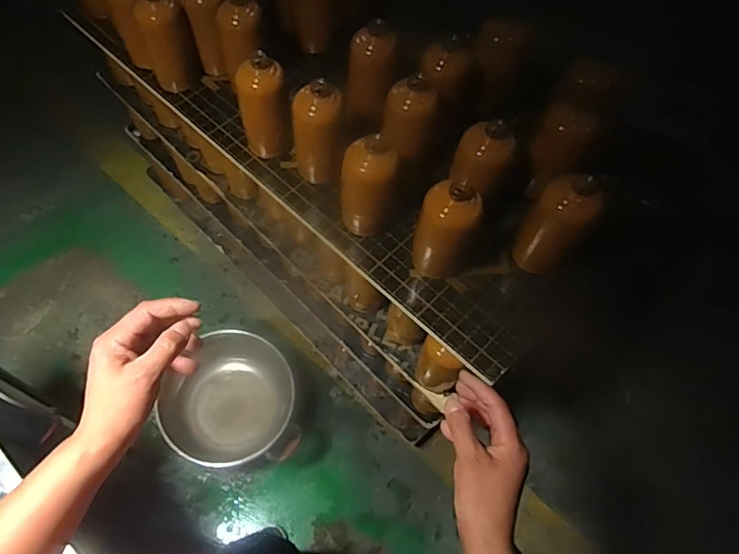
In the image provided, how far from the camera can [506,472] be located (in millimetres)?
435

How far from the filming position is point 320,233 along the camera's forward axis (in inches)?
34.59

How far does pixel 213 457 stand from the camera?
4.082ft

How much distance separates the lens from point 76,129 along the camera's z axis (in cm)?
183.3

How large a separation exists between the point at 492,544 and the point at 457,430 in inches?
3.58

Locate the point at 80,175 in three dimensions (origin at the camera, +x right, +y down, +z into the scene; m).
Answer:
(-1.021, -0.357, 1.749)

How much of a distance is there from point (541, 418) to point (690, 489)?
40.4 cm

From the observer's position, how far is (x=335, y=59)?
1116 mm

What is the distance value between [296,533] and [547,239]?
3.106ft

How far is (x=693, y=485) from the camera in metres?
1.112

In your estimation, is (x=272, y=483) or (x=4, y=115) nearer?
(x=272, y=483)

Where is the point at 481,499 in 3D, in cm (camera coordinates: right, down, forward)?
(9.1, 18.3, 43.3)

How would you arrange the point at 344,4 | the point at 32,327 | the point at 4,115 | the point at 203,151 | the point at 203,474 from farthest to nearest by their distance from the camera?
the point at 4,115, the point at 32,327, the point at 203,474, the point at 203,151, the point at 344,4

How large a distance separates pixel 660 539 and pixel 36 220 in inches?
76.84

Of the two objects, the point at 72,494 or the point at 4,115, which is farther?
the point at 4,115

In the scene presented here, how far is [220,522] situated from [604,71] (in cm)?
125.1

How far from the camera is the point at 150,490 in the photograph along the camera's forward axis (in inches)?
55.44

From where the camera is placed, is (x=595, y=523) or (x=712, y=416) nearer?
(x=712, y=416)

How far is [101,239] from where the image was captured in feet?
5.340

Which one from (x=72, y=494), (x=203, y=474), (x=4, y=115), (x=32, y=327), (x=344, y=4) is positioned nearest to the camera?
(x=72, y=494)

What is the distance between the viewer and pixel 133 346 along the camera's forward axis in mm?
406

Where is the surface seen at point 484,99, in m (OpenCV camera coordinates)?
(0.191, -0.301, 0.905)

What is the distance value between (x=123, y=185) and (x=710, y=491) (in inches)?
70.62
